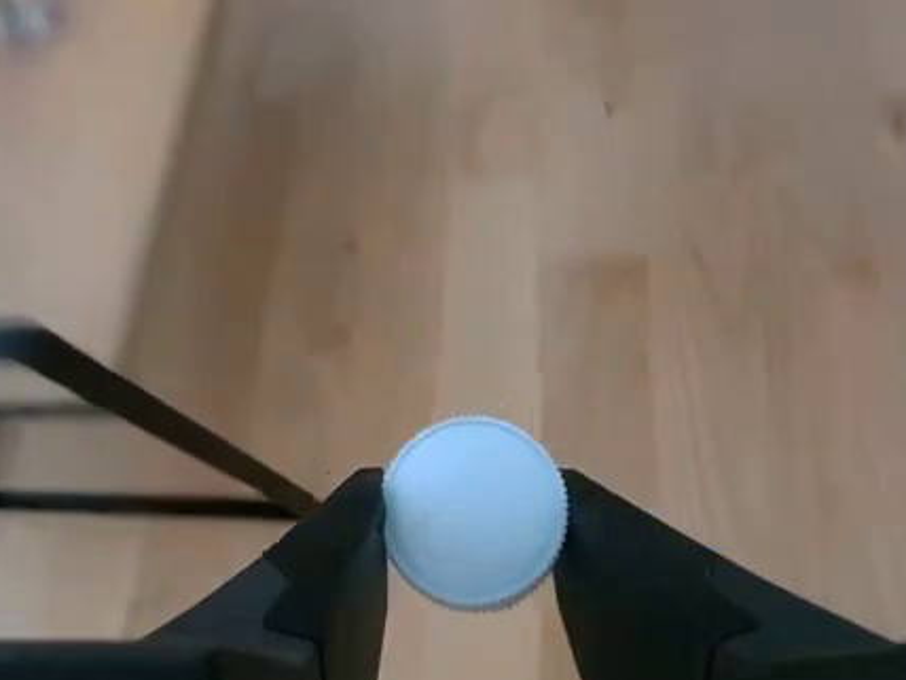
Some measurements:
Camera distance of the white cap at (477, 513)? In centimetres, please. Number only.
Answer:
9.0
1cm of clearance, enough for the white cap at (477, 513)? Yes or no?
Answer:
no
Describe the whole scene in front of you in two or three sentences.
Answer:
My black gripper fingers are holding a round, pale bluish-white cap with a ridged edge. Behind it is a light wooden surface with visible planks and grain. At the left there are dark bars and another light-coloured surface, with something blurry in the top corner.
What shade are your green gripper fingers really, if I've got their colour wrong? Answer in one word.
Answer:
Black.
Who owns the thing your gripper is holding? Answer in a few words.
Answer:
Can't tell from the photo.
